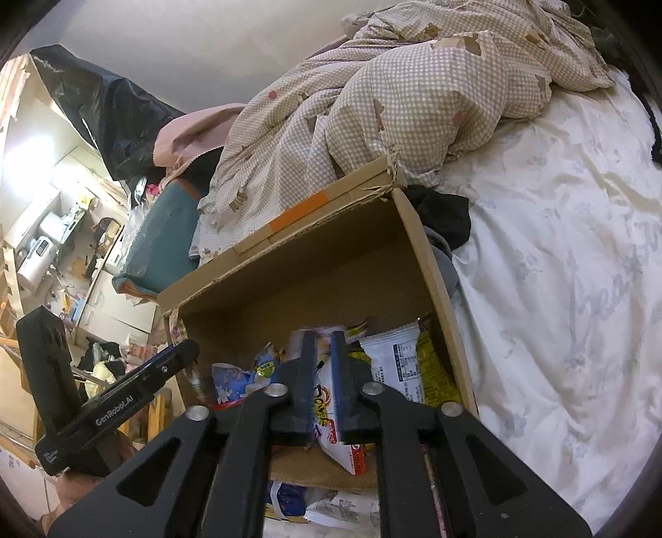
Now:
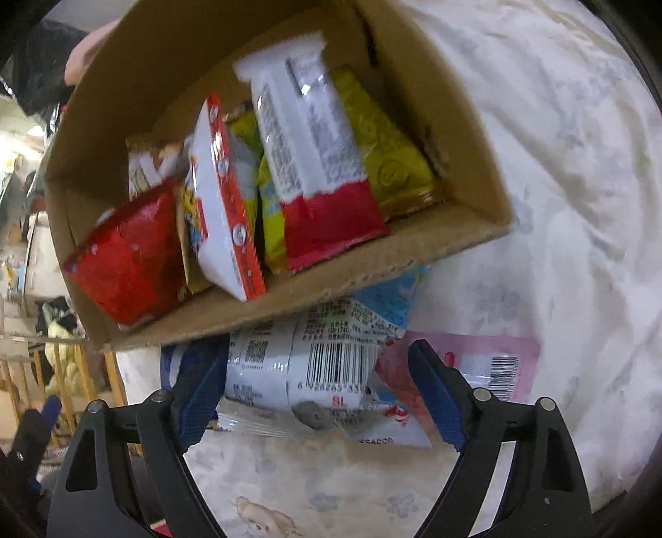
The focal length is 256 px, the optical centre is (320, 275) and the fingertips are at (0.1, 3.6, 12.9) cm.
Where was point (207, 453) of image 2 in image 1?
[275, 533]
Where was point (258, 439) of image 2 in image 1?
[323, 530]
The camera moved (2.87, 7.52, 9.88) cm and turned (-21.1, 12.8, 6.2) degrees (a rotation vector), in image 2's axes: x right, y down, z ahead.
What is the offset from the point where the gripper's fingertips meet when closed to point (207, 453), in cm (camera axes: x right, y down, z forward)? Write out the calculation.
Match in image 1: (275, 533)
Lens distortion: too large to triangulate
Depth by eye ≈ 18.7 cm
Right of the camera ≈ -11.1 cm
Down from the camera ≈ 17.6 cm
From the fingertips = (right, down, depth) − fingertips = (-11.1, 17.6, 18.7) − (0.1, 3.6, 12.9) = (-11.2, 14.0, 5.8) cm
Is that point where the fingertips would close? no
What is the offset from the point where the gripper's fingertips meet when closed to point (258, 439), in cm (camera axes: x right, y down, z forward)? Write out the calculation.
Match in image 1: (323, 530)
Lens distortion: too large to triangulate
Depth by eye ≈ 16.4 cm
Right of the camera ≈ -4.8 cm
Down from the camera ≈ 12.8 cm
From the fingertips = (right, down, depth) − fingertips = (-4.8, 12.8, 16.4) − (0.1, 3.6, 12.9) = (-4.9, 9.2, 3.5) cm
Is that point where the fingertips would close? no
